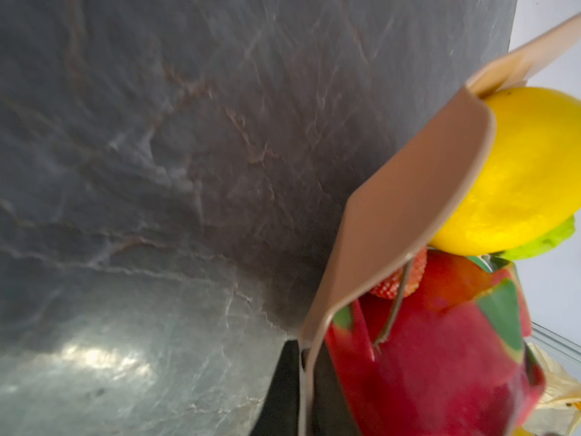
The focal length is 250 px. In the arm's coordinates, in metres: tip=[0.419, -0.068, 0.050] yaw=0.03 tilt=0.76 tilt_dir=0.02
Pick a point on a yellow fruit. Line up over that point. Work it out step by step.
Yellow fruit: pixel (537, 180)
Where the gripper would land: (243, 302)
Gap right in the image ≈ 0.096 m
Gap up in the image ≈ 0.055 m
Image right, in the arm's axes = (cos(yaw), sin(yaw)) = (cos(0.03), sin(0.03)) = (1.000, 0.030)
Image up, in the arm's axes = (-sin(yaw), cos(yaw)) = (-0.030, 1.000)
Move = gap right × image right + gap up × image up = 0.096 × (1.000, 0.030) + 0.055 × (-0.030, 1.000) = (0.094, 0.058) m
Goal = tip + move = (0.419, -0.068) + (0.094, 0.058) = (0.513, -0.010) m
Length of the move = √(0.094² + 0.058²) = 0.110 m
Lined up to begin with (within 0.02 m)? 0.110 ≥ 0.02, so no
